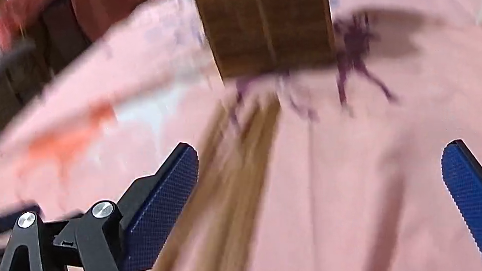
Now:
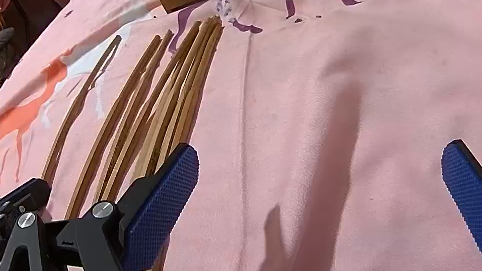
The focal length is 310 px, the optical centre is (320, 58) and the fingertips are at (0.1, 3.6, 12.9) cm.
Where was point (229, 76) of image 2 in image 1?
[294, 153]
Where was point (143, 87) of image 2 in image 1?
[210, 151]
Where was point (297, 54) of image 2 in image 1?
[353, 142]
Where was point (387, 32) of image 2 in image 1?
[425, 132]
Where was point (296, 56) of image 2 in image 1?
[352, 144]
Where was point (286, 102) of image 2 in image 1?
[347, 182]
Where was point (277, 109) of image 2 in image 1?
[340, 187]
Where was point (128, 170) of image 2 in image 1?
[202, 223]
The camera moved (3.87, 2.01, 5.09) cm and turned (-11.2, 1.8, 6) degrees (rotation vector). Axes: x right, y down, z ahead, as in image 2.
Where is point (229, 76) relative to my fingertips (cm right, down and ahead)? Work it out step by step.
In image 1: (294, 153)
Lens distortion: small
With the camera's turn undone = (294, 153) rotated by (11.2, -1.8, -6) degrees = (292, 93)
Shift in x = 292 - 229 = 63 px
Pixels from centre = 292 - 320 = -28 px
Depth = (focal length × move right - pixels from centre × move ahead) / shift = (310 × 3.87 - (-28) × 5.09) / 63 = (1199.7 - (-142.52)) / 63 = 1342.22 / 63 = 21.3 cm
Right of the camera ≈ -6.4 cm
Down from the camera ≈ 1.3 cm
Offset = (right, down, depth) - fingertips = (-6.4, 1.3, 21.3) - (0.1, 3.6, 12.9) = (-6.5, -2.3, 8.4) cm
Between the fingers? no
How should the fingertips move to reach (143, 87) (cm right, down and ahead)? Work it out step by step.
In image 1: (210, 151)
Lens distortion: too large to triangulate
Depth ≈ 22.3 cm
Right of the camera ≈ -14.4 cm
Down from the camera ≈ 2.4 cm
Offset = (right, down, depth) - fingertips = (-14.4, 2.4, 22.3) - (0.1, 3.6, 12.9) = (-14.5, -1.2, 9.4) cm
Between the fingers? no
